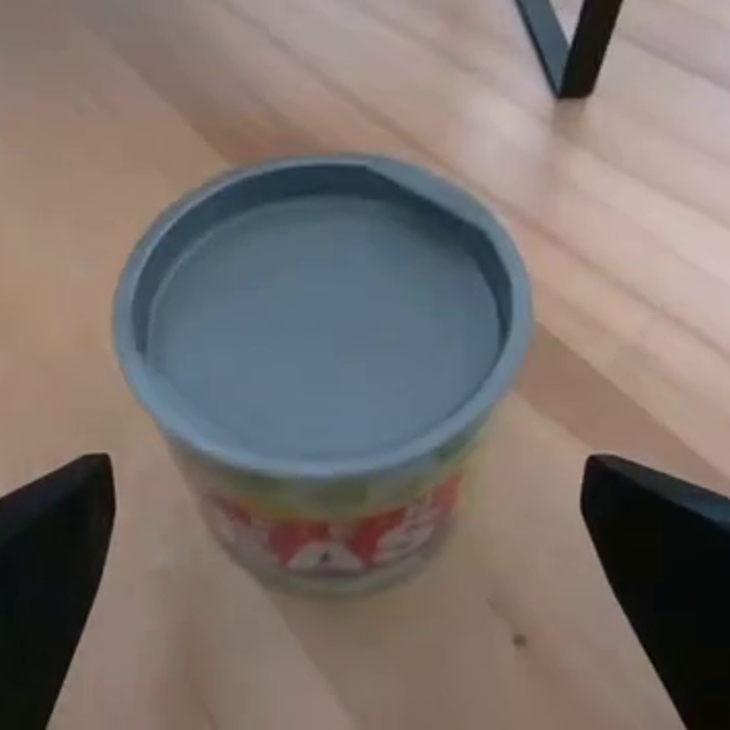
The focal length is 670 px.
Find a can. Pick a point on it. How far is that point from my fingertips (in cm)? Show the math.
Where the fingertips would meet: pixel (360, 477), depth ≈ 10.9 cm
Can: pixel (325, 307), depth ≈ 10.3 cm
Forward = object depth − fingertip depth = 10.3 − 10.9 = -0.6 cm
Right of the fingertips ≈ -0.6 cm
Down from the fingertips ≈ -2.7 cm
Straight-line distance = √(forward² + right² + down²) = √((-0.6)² + (-0.6)² + (-2.7)²) = 2.8 cm
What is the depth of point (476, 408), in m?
0.086
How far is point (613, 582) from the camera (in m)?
0.099
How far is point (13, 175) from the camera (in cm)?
21.4
